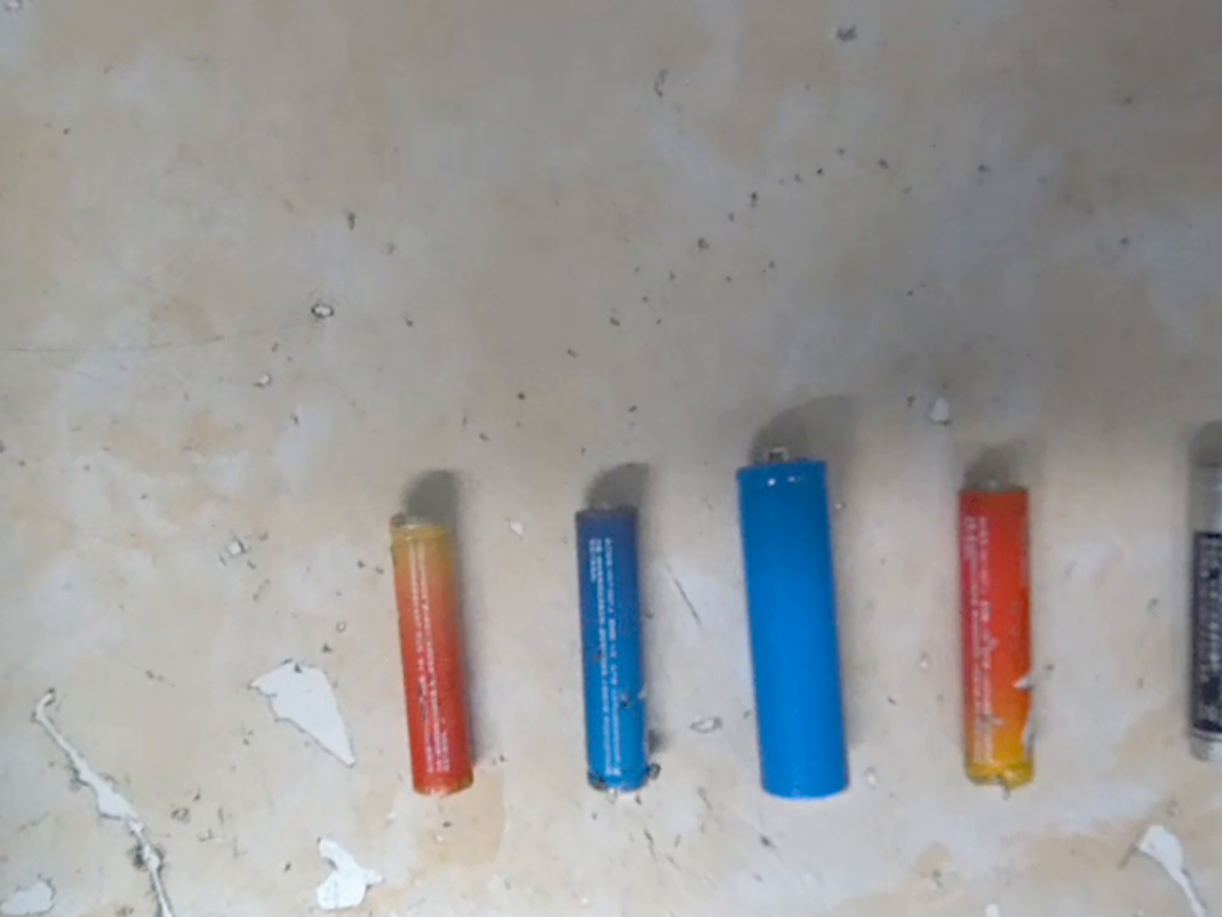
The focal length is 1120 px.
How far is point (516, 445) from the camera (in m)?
0.186
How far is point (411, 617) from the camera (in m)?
0.181
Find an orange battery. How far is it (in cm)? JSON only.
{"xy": [424, 542], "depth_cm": 18.0}
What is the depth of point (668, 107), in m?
0.178
